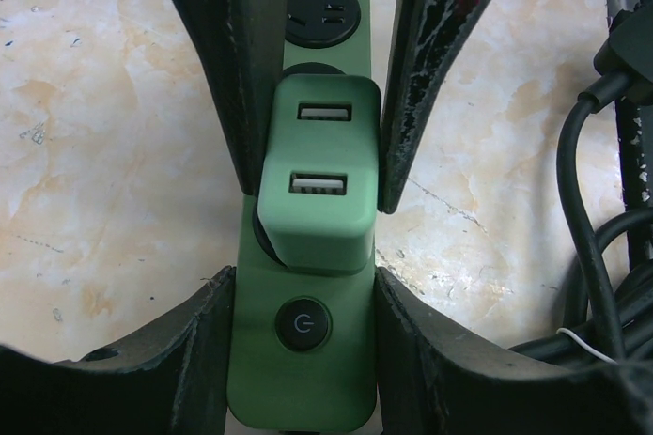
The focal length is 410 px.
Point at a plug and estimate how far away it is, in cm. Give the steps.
Location: (318, 235)
Opposite edges: (264, 168), (376, 178)
Size in pixels = sqrt((376 - 264)^2 + (178 - 168)^2) = 112 px
Physical size ≈ 2.4 cm
Distance = focal length * physical size / size in pixels = 410 * 2.4 / 112 = 8.8 cm
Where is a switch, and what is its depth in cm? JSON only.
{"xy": [303, 325], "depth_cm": 12.2}
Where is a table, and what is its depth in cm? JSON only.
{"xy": [40, 188], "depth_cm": 17.6}
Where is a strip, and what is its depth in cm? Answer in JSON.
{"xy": [299, 385], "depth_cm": 11.7}
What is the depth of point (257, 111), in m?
0.084
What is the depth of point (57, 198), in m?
0.175
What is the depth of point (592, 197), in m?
0.177
